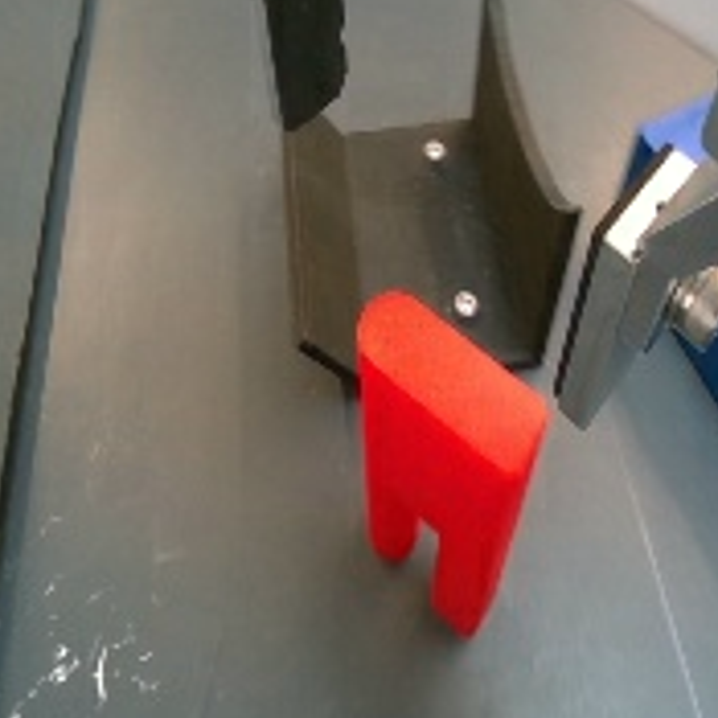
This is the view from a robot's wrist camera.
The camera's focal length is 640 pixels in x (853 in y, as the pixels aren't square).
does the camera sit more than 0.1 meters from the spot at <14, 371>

yes

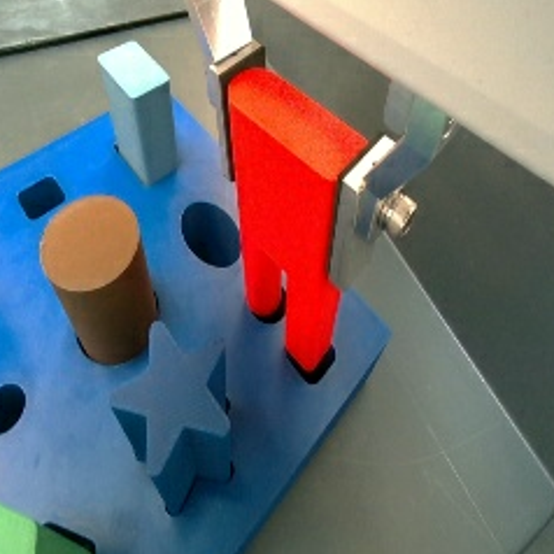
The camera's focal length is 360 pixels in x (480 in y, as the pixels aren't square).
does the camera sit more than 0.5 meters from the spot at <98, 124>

no

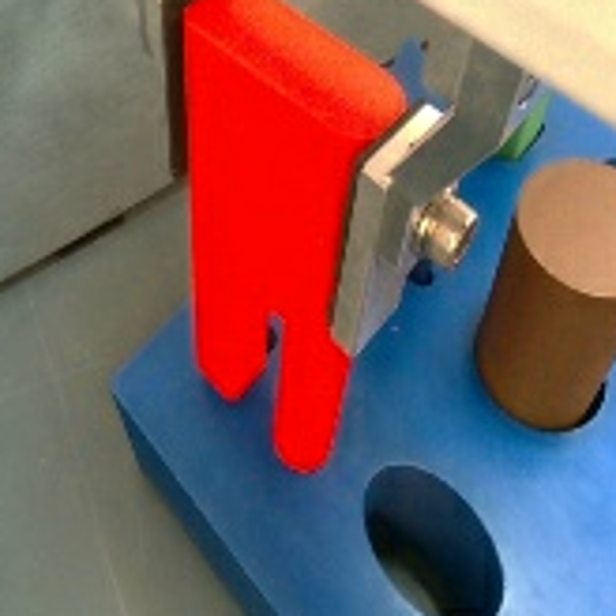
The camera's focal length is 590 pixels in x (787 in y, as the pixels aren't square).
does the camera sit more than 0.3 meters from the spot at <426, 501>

no

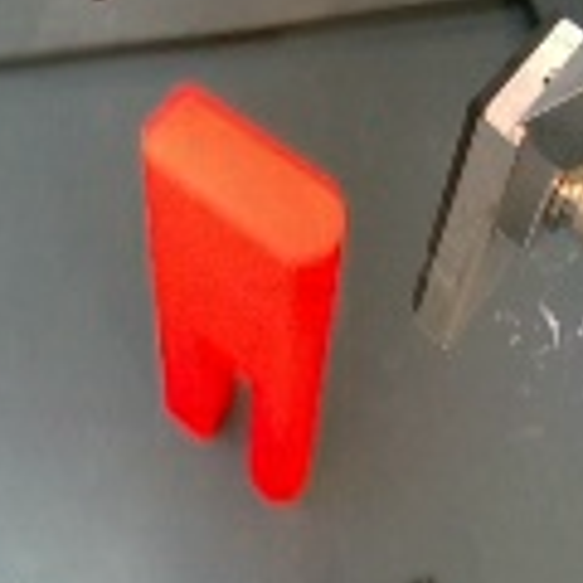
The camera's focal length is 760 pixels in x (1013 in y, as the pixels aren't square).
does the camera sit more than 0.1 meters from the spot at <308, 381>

yes

